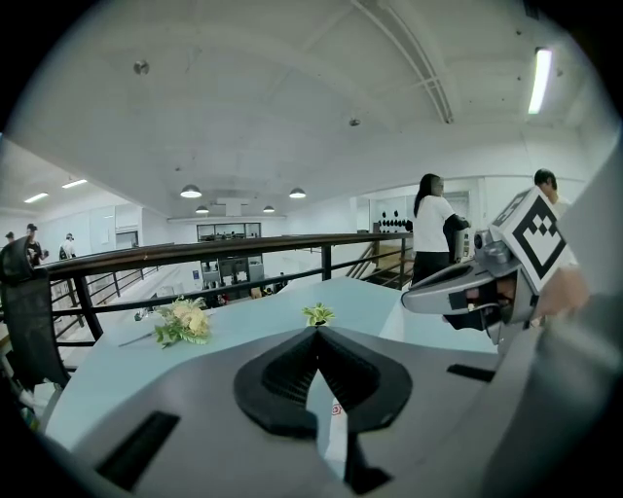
### whats closer to the camera the surface at column 220, row 231 or the surface at column 309, row 167
The surface at column 309, row 167

### Taking depth into account, what's the distance between the surface at column 340, row 152 and the surface at column 309, row 167? A rough figure will do.
1.2 m

### Is the surface at column 333, row 206 located more distant from the camera compared to the surface at column 245, row 296? (Y/N)
N

### I'd like to know which is nearer the camera: the surface at column 432, row 226 or the surface at column 398, row 229.
The surface at column 432, row 226

### Let me know the depth of the surface at column 340, row 152. A rough figure will do.
3.8 m

### In three-dimensional space, how far apart are the surface at column 245, row 296 and the surface at column 432, row 226? A rough figure will do.
7.0 m

